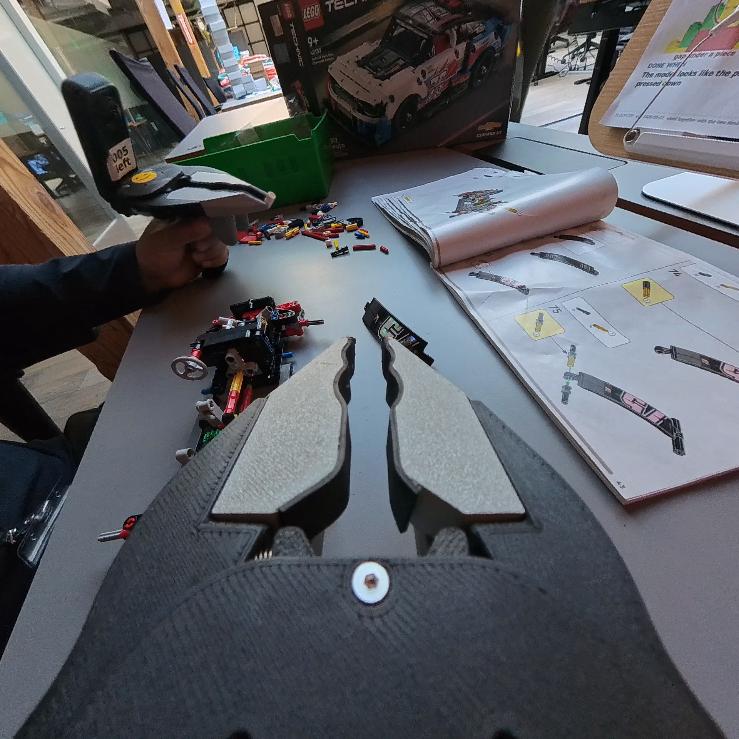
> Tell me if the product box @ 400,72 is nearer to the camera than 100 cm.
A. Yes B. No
A. Yes
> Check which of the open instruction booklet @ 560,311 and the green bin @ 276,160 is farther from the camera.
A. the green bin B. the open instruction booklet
A. the green bin
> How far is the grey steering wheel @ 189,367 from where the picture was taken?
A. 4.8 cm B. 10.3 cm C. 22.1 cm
C. 22.1 cm
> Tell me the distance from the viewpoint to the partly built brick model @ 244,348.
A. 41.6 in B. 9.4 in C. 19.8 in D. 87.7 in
B. 9.4 in
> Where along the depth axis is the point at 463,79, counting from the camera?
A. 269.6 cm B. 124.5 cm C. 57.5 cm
C. 57.5 cm
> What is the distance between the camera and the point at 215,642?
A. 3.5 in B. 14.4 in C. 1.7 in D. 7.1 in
C. 1.7 in
